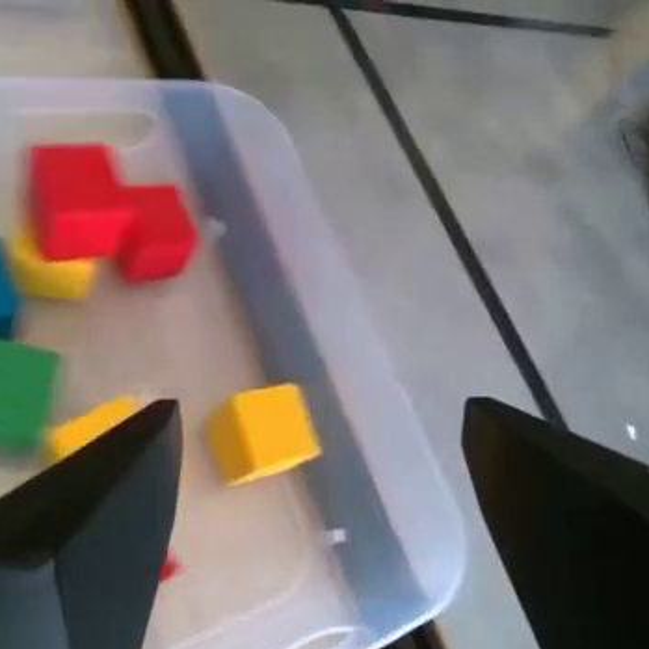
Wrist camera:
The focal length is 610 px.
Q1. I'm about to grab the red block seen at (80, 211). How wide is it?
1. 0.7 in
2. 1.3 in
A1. 2.

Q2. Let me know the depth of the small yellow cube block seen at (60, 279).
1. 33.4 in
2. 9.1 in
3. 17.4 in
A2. 2.

